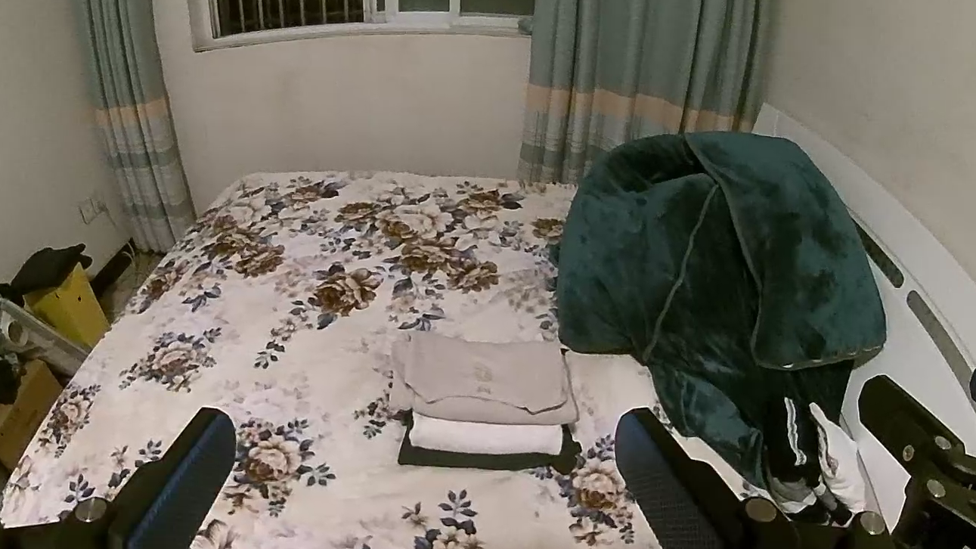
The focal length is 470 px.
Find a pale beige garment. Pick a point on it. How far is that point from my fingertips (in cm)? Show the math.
Where the fingertips would meet: pixel (424, 390), depth ≈ 13.1 cm
Pale beige garment: pixel (442, 376), depth ≈ 73.4 cm
Ahead = object depth - fingertip depth = 73.4 - 13.1 = 60.3 cm
Right of the fingertips ≈ 2.9 cm
Down from the fingertips ≈ 13.9 cm
Straight-line distance = √(ahead² + right² + down²) = √(60.3² + 2.9² + 13.9²) = 61.9 cm
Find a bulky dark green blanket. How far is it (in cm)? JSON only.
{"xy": [711, 257], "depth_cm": 83.0}
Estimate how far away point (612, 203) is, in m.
1.01
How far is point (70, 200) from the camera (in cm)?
162.0
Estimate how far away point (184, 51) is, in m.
1.62
